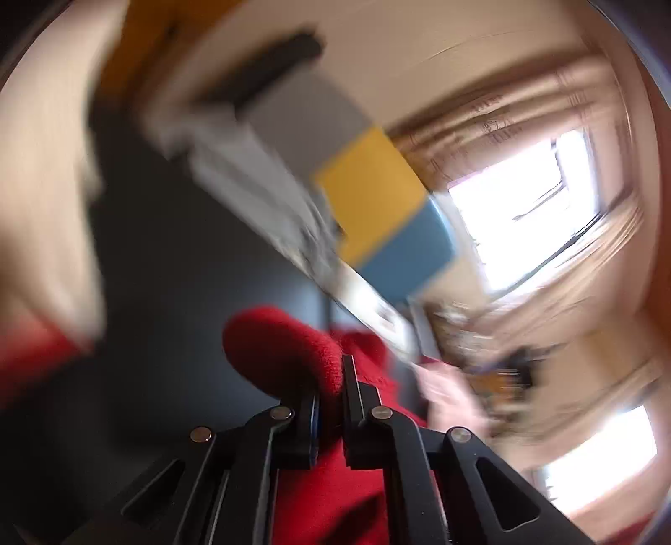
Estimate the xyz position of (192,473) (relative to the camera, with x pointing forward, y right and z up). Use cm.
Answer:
(4.9, -3.7, -4.9)

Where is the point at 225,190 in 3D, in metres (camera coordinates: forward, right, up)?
(0.598, -0.273, 0.262)

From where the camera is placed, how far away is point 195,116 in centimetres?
59.9

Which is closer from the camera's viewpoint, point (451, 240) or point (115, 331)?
point (115, 331)

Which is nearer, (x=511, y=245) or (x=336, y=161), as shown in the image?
(x=336, y=161)

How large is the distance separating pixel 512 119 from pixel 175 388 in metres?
1.476

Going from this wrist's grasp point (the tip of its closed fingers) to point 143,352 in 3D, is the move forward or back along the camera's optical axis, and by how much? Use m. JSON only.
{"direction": "forward", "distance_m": 0.077}

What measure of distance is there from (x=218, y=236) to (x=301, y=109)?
2.298 feet

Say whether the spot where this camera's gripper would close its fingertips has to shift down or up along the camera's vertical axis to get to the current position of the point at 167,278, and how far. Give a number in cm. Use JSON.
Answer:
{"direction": "up", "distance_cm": 5.0}

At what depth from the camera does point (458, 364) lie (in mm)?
1346

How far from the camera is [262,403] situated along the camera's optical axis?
0.975 feet

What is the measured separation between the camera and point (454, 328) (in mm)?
1559

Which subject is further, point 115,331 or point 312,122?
point 312,122

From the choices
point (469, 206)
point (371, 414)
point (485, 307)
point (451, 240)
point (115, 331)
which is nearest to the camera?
point (371, 414)

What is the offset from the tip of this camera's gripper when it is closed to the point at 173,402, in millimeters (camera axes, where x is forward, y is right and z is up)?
(77, -158, -78)

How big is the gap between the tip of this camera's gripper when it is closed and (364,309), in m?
0.813

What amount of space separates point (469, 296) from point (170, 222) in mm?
1839

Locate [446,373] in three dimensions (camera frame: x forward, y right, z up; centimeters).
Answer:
(82.0, 41.3, -29.4)

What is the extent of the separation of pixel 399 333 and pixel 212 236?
870 millimetres

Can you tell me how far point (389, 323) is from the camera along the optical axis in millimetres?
1032

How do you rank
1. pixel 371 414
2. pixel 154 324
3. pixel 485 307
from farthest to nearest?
pixel 485 307 → pixel 154 324 → pixel 371 414

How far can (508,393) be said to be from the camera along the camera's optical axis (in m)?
1.872

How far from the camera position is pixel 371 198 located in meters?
0.973

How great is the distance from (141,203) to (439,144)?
114.7 cm

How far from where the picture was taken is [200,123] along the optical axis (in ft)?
1.915

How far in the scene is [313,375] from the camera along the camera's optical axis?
104 millimetres

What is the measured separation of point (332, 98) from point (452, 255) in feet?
3.017
